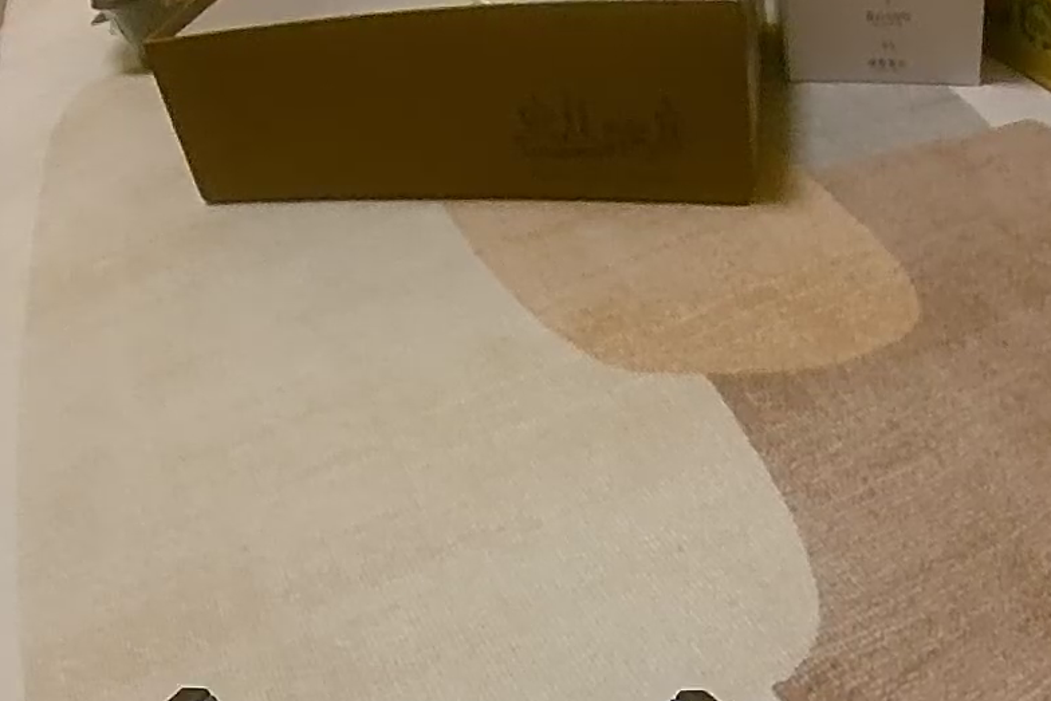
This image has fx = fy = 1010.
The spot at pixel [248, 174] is 2.1 centimeters above the bed.
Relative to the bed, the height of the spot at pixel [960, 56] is 2.0 centimeters.
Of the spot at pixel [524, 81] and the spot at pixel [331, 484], the spot at pixel [331, 484] is lower.
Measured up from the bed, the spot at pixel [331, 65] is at 9.1 centimeters.
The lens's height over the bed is 29.7 centimeters.
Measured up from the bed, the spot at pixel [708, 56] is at 8.7 centimeters.
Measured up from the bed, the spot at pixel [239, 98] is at 7.5 centimeters.
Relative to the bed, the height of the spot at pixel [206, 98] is 7.7 centimeters.
